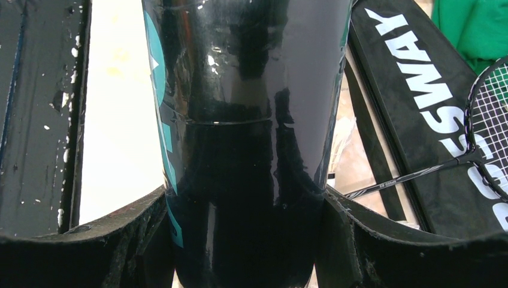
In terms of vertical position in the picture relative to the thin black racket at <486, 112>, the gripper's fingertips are further down.
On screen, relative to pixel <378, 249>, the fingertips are higher.
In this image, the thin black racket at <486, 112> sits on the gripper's right.
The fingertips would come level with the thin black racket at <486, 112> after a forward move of 6.2 inches.
